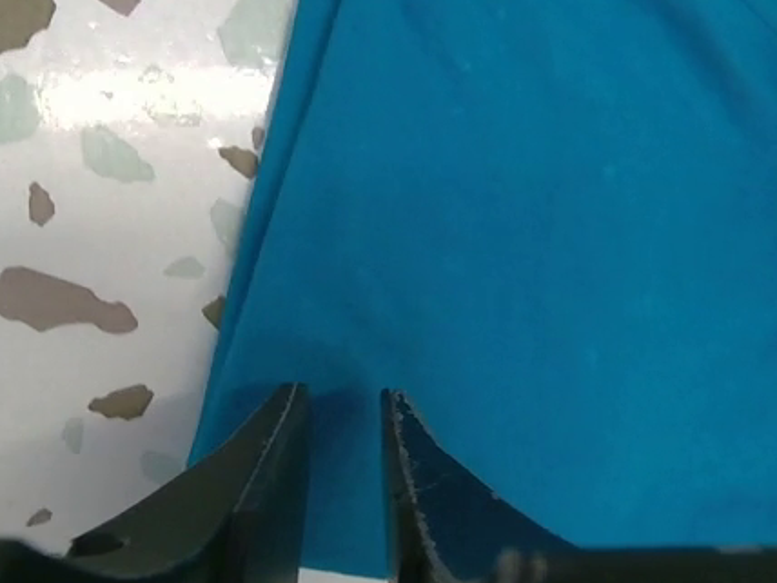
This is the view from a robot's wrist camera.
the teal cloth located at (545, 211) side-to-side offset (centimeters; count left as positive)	-5
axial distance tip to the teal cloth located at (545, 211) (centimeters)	7
